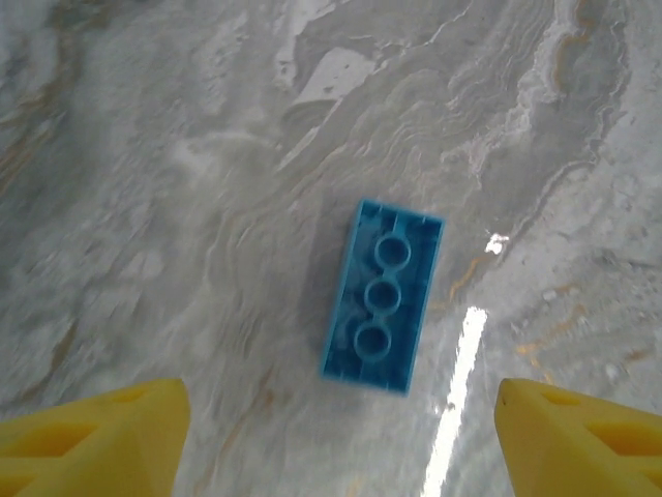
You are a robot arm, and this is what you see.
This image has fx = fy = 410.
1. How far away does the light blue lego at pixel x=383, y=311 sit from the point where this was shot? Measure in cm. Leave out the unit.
14.2
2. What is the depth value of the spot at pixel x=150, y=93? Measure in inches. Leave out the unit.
6.5
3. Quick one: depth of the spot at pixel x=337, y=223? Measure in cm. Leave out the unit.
16.6
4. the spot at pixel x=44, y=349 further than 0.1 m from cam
yep
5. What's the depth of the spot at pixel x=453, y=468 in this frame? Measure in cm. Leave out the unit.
16.1
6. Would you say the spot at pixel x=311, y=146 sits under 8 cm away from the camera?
nope
